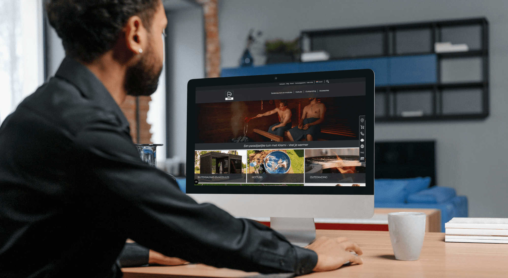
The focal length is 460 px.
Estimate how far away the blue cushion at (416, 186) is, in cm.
361.7
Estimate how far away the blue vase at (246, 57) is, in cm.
609.0
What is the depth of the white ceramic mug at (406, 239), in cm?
92.1
